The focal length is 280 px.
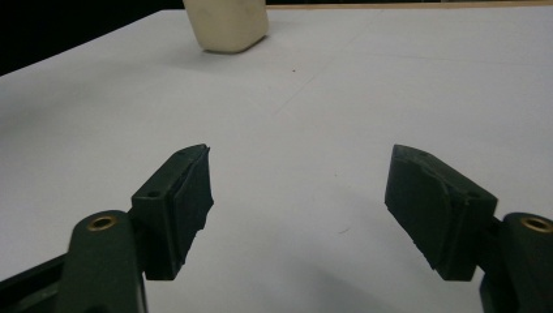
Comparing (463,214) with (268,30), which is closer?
(463,214)

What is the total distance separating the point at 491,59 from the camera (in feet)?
0.80

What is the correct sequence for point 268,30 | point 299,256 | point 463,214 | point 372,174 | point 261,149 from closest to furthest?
point 463,214 → point 299,256 → point 372,174 → point 261,149 → point 268,30

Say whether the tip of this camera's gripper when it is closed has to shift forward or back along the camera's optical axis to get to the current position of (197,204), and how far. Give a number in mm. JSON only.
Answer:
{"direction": "back", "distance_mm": 24}

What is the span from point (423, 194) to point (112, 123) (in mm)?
281

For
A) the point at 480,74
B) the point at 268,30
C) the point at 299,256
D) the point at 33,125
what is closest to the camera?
the point at 299,256

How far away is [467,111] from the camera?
0.20 metres

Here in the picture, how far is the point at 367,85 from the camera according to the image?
24.5cm

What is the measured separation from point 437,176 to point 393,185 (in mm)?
21

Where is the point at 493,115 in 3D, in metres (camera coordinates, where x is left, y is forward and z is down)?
(-0.145, 0.188, -0.027)

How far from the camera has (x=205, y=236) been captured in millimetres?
154

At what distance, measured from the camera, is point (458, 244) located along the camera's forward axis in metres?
0.07

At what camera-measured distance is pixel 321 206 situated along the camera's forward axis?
6.17 inches

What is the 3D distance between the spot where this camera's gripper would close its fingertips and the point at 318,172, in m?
0.07

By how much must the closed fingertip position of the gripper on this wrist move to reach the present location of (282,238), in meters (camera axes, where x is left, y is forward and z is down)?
(0.006, 0.033, 0.035)

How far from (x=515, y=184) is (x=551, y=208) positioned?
1.7 cm

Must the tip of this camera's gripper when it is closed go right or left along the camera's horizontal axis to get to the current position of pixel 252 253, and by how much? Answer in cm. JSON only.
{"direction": "left", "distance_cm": 2.1}

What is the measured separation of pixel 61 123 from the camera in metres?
0.29

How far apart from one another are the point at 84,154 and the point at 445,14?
41.6 centimetres

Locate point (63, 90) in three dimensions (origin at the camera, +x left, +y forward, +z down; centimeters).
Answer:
(27.4, 36.2, -8.4)

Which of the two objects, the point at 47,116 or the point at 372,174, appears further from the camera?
the point at 47,116

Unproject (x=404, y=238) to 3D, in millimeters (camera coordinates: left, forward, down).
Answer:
(-62, 135, 39)

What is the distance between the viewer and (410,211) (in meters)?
0.09

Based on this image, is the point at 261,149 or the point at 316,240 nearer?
the point at 316,240

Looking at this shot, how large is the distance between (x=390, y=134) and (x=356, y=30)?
0.697ft

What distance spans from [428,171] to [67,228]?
0.20 meters

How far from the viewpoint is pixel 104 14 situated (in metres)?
0.67
